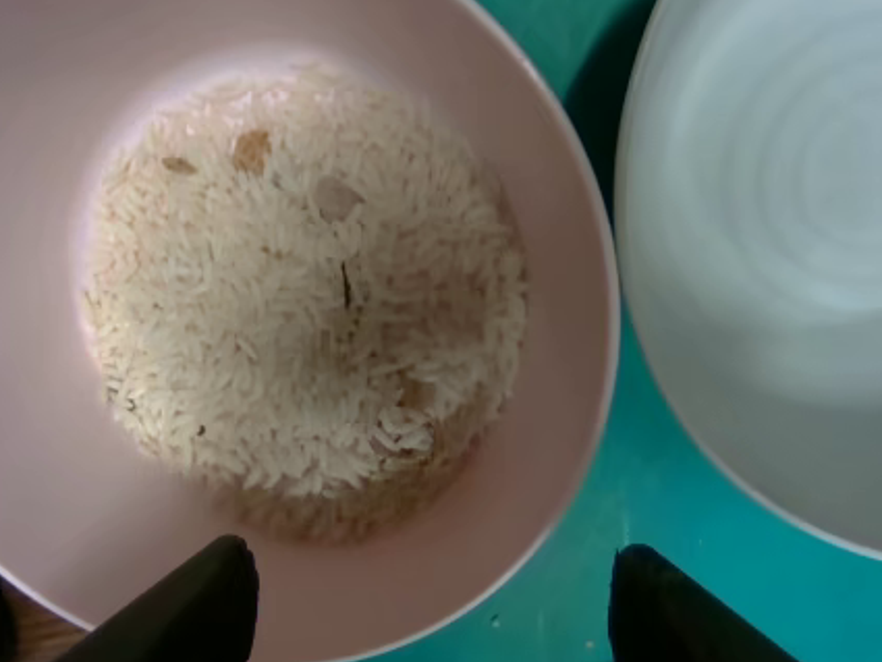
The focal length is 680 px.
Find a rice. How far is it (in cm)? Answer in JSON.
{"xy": [306, 281], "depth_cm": 13.0}
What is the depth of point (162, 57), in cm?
12.3
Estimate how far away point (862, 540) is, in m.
0.10
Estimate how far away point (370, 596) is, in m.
0.12
